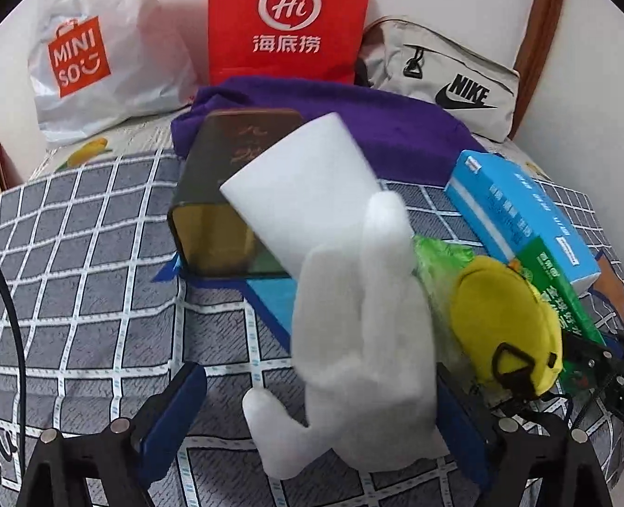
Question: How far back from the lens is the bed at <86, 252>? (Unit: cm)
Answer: Looks like 17 centimetres.

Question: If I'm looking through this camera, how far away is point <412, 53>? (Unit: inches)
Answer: Maybe 15 inches.

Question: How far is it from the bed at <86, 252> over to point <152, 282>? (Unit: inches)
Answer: Around 3 inches.

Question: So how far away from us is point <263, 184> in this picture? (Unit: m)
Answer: 0.10 metres, roughly.

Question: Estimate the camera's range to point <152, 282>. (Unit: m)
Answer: That's 0.16 metres.

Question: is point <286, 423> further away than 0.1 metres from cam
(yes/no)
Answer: no

